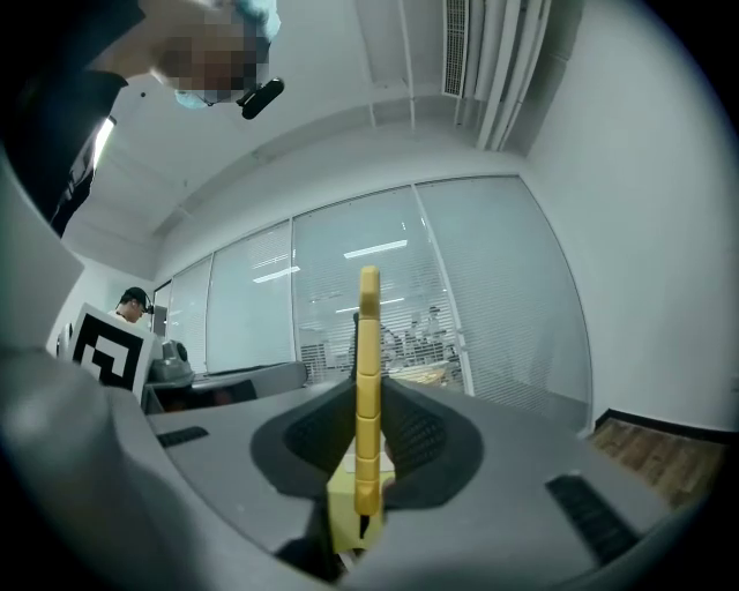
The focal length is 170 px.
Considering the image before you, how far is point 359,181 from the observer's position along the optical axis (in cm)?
136.4

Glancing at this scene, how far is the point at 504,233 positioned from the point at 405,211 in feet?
2.429

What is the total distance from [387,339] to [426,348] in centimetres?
24.0

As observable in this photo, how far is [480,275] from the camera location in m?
1.013

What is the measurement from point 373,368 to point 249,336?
4.903 ft

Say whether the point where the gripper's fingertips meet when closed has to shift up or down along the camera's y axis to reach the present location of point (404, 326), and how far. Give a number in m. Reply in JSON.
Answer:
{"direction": "down", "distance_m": 0.146}

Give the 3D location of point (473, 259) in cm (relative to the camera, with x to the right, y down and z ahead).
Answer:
(68.6, -22.6, 104.3)

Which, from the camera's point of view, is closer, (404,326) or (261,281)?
(404,326)

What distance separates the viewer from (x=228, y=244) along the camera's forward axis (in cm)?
150.0

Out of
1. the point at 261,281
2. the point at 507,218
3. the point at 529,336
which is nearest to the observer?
the point at 529,336

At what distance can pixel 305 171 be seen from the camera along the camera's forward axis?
1538 millimetres

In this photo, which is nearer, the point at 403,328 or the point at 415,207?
the point at 403,328

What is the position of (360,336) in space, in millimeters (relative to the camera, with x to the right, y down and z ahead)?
(-6, 27, 107)

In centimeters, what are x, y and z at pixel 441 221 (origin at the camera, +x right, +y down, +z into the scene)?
(51.3, -51.8, 114.6)

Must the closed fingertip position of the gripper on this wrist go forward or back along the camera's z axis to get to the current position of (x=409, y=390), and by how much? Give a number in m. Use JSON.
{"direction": "back", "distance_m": 0.025}

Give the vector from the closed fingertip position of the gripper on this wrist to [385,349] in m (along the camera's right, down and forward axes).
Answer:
(0.099, 0.286, 0.923)

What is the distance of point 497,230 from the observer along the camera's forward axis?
3.463ft

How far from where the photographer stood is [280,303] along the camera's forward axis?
4.026 ft

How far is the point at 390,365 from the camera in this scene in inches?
39.46

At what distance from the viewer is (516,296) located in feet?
3.070

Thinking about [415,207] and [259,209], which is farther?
[259,209]

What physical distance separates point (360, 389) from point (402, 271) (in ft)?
3.490

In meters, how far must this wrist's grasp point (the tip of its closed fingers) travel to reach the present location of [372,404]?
0.020

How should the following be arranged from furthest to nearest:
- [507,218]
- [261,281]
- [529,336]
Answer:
[261,281], [507,218], [529,336]

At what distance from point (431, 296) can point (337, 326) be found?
626 mm

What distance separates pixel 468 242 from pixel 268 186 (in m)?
2.049

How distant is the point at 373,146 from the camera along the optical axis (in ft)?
4.806
